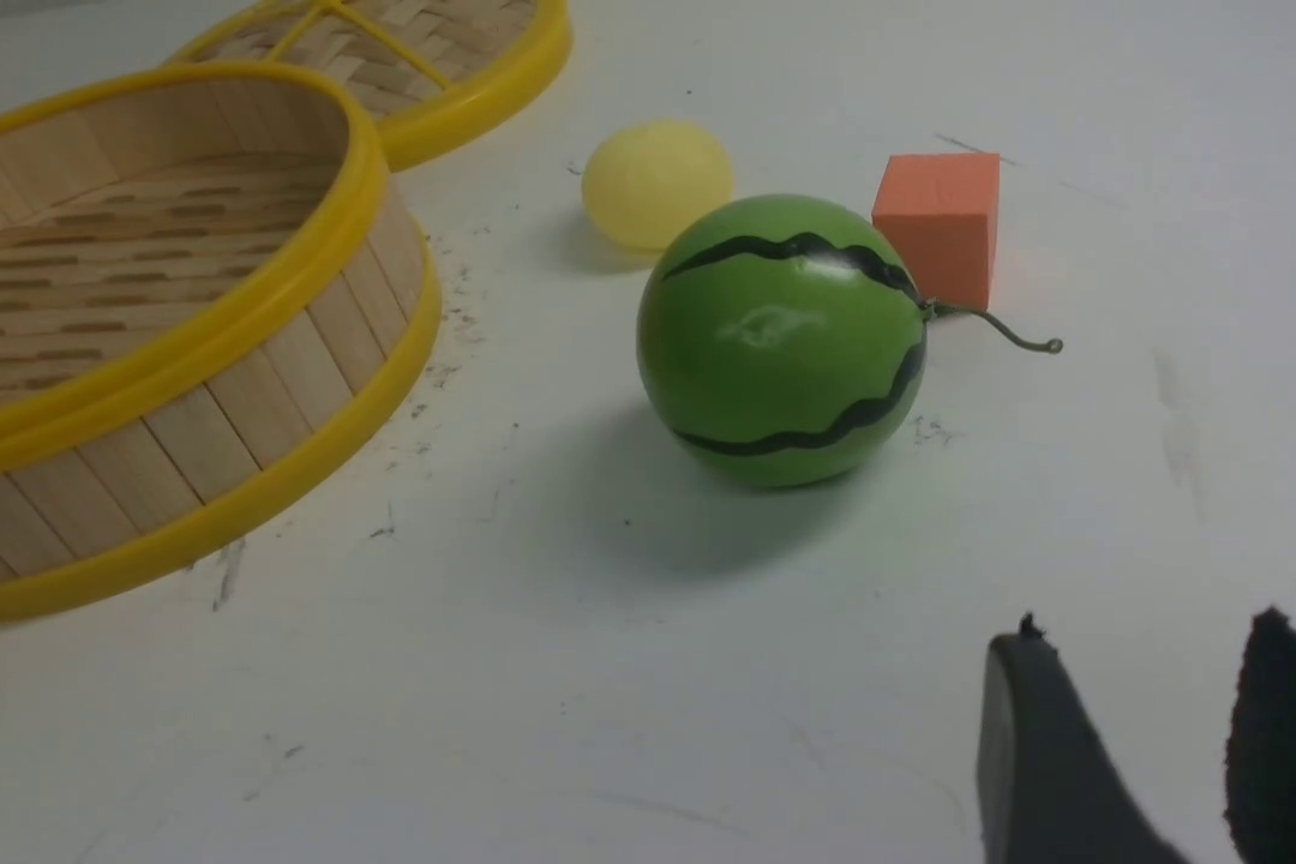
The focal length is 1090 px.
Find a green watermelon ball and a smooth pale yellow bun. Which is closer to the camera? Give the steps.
Green watermelon ball: pixel (780, 307), depth ≈ 25.5 cm
Smooth pale yellow bun: pixel (658, 178), depth ≈ 37.9 cm
Comparison: 25.5 < 37.9
Closer: green watermelon ball
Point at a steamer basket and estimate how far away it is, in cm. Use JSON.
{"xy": [145, 175], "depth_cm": 44.6}
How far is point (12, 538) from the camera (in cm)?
30.2
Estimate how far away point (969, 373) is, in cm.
32.5
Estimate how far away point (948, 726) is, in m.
0.243
